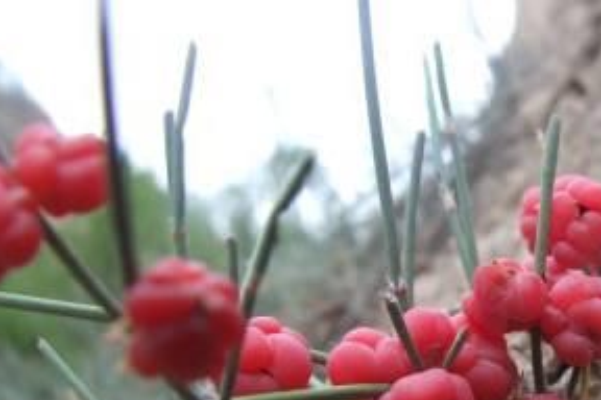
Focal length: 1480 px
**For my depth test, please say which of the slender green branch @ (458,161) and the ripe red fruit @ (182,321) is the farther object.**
The slender green branch.

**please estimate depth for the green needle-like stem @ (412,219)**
0.122 meters.

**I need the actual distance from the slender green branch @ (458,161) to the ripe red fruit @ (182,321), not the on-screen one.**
0.049 meters.

